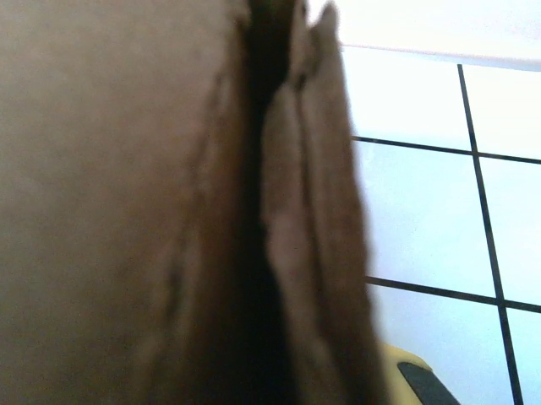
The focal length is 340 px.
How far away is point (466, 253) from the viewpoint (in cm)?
18.1

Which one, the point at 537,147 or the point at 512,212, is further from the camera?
the point at 537,147

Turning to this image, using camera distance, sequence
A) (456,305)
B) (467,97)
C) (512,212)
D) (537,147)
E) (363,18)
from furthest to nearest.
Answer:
1. (363,18)
2. (467,97)
3. (537,147)
4. (512,212)
5. (456,305)

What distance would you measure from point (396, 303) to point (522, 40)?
0.260 m

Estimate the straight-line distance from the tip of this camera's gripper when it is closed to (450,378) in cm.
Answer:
10.6

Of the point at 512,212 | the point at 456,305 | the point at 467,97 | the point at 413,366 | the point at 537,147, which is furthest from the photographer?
the point at 467,97

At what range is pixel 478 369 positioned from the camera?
151mm

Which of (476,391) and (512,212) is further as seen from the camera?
(512,212)

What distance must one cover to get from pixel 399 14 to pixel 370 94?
0.293 feet

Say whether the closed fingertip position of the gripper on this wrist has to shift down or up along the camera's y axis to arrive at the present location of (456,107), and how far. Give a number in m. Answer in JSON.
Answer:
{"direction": "up", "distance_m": 0.107}

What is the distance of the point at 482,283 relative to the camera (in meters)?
0.172

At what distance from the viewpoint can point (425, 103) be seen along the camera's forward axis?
0.246m

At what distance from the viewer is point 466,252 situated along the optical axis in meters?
0.182

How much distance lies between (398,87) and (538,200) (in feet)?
0.401

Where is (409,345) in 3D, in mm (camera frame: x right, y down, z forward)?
(66, 66, 157)

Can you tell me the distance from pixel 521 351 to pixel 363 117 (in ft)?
0.538

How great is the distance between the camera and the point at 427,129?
0.232 m

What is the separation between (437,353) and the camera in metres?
0.155

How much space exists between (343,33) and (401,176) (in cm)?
16.0

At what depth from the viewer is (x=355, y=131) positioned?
0.761 ft

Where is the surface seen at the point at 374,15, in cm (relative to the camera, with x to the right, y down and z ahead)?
(8.9, -16.4, 28.4)

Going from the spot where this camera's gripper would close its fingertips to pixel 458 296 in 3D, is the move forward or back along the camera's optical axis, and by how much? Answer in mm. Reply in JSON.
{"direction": "forward", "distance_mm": 76}

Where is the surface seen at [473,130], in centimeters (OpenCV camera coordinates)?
(14.2, -5.3, 23.0)

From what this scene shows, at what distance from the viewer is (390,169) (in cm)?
21.3

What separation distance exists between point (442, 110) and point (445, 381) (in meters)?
0.182

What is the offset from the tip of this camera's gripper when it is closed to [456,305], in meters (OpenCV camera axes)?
(0.091, 0.016, 0.074)

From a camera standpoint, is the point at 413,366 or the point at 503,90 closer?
the point at 413,366
